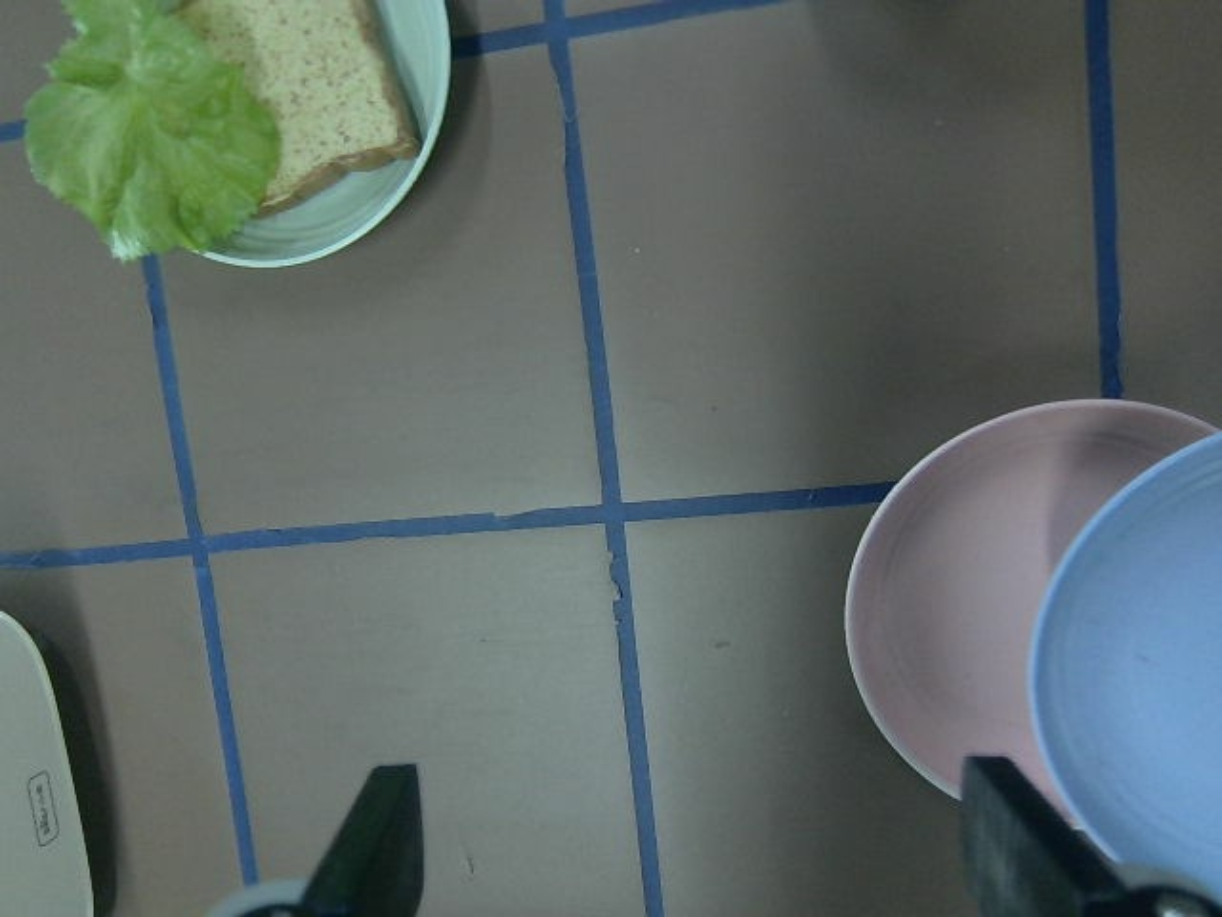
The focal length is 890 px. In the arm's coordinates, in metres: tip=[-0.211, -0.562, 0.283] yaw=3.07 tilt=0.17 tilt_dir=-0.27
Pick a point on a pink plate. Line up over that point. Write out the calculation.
Pink plate: pixel (961, 549)
Going straight down, the gripper lands at: (742, 527)
Gap right in the picture ≈ 0.104 m
Gap up in the picture ≈ -0.010 m
Picture right, in the arm's axes = (cos(yaw), sin(yaw)) = (cos(3.07), sin(3.07)) = (-0.997, 0.072)
Picture up, in the arm's axes = (-sin(yaw), cos(yaw)) = (-0.072, -0.997)
Move = gap right × picture right + gap up × picture up = 0.104 × (-0.997, 0.072) + (-0.010) × (-0.072, -0.997) = (-0.103, 0.017) m
Goal = tip + move = (-0.211, -0.562) + (-0.103, 0.017) = (-0.314, -0.545) m
Length of the move = √((-0.103)² + 0.017²) = 0.104 m
Lined up already (within 0.02 m)? 0.104 ≥ 0.02, so no
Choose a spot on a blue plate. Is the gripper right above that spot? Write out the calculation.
Blue plate: pixel (1127, 648)
Going straight down, the gripper lands at: (742, 527)
Gap right in the picture ≈ 0.162 m
Gap up in the picture ≈ -0.042 m
Picture right, in the arm's axes = (cos(yaw), sin(yaw)) = (cos(3.07), sin(3.07)) = (-0.997, 0.072)
Picture up, in the arm's axes = (-sin(yaw), cos(yaw)) = (-0.072, -0.997)
Move = gap right × picture right + gap up × picture up = 0.162 × (-0.997, 0.072) + (-0.042) × (-0.072, -0.997) = (-0.158, 0.054) m
Goal = tip + move = (-0.211, -0.562) + (-0.158, 0.054) = (-0.369, -0.508) m
Length of the move = √((-0.158)² + 0.054²) = 0.167 m
Lined up (within 0.02 m)? 0.167 ≥ 0.02, so no
